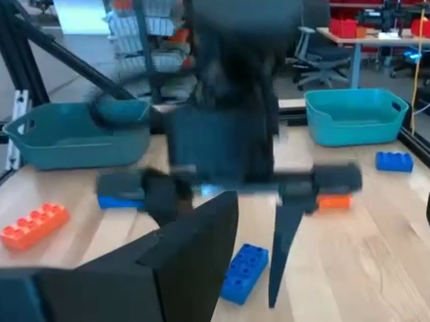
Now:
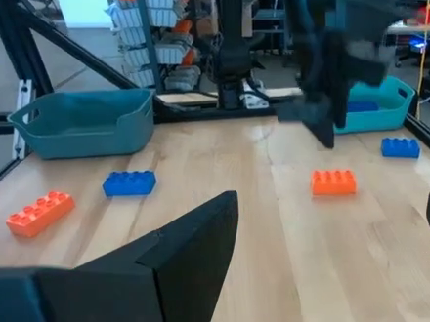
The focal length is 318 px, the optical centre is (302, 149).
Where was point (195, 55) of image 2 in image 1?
[192, 63]
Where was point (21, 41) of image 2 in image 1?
[19, 52]
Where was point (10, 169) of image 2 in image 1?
[4, 180]
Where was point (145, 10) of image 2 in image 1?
[142, 18]
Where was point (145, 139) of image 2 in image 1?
[141, 150]
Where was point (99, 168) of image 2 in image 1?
[94, 180]
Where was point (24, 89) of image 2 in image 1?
[20, 99]
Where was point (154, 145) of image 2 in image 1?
[151, 157]
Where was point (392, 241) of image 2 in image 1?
[385, 256]
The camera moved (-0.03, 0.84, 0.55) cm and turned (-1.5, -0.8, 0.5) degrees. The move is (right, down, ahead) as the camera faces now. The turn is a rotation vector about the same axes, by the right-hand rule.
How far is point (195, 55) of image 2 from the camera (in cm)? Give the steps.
In image 1: (192, 63)
Lens distortion: small
With the camera's turn undone = (192, 63) rotated by (1.5, 0.8, -0.5) degrees = (195, 55)
Shift in x = 195 - 195 = 0 px, too small to triangulate
Depth ≈ 333.1 cm
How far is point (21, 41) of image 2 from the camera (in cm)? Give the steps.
In image 1: (19, 52)
Lens distortion: small
With the camera's turn undone = (19, 52) rotated by (1.5, 0.8, -0.5) degrees = (24, 47)
Shift in y = 47 - 41 = 6 px, too small to triangulate
Depth ≈ 53.9 cm
